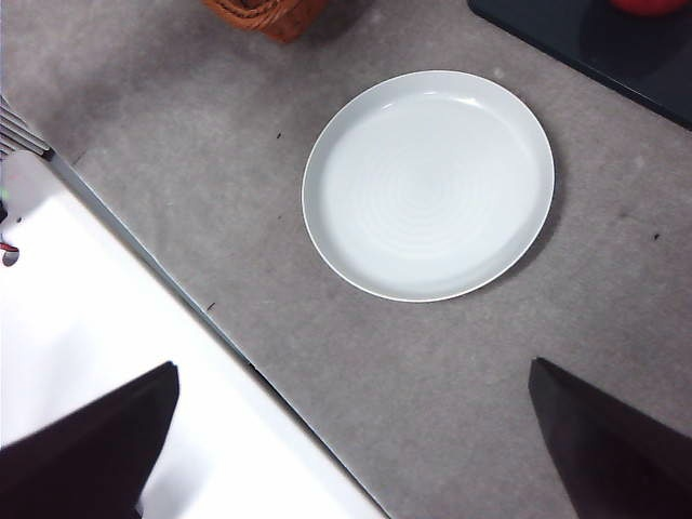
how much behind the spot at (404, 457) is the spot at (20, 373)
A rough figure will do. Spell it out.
One hundred three millimetres.
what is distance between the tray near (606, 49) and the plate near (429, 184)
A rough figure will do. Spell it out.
One hundred sixty-three millimetres.
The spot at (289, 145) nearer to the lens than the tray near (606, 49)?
No.
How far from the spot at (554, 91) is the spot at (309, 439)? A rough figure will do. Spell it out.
Three hundred fifteen millimetres.
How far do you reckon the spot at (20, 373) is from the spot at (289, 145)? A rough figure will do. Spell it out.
Three hundred ten millimetres.
